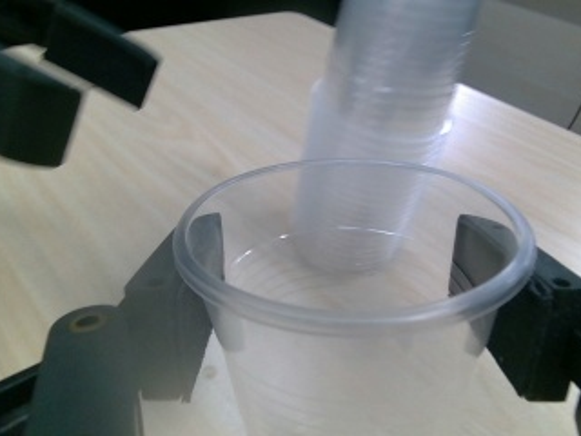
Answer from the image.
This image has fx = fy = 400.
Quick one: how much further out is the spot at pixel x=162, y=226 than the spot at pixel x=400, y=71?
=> 3.4 inches
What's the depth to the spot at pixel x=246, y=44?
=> 19.3 inches
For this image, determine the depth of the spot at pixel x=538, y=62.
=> 52.1 inches
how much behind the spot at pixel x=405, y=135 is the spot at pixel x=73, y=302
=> 1.1 inches
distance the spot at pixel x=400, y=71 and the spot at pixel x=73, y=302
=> 7.3 inches
